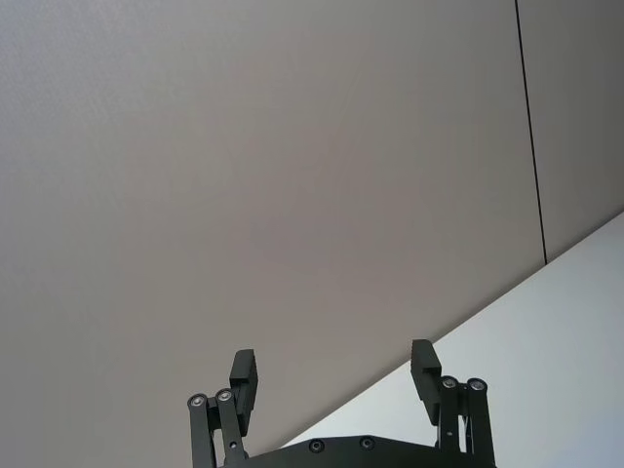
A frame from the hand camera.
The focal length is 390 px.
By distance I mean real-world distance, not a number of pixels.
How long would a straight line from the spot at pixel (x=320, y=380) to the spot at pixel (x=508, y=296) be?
11 in
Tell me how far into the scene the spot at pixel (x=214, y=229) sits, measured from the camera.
13 in
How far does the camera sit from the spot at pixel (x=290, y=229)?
15 in
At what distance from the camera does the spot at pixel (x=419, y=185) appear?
17 in
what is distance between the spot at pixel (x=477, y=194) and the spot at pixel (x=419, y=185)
4 in
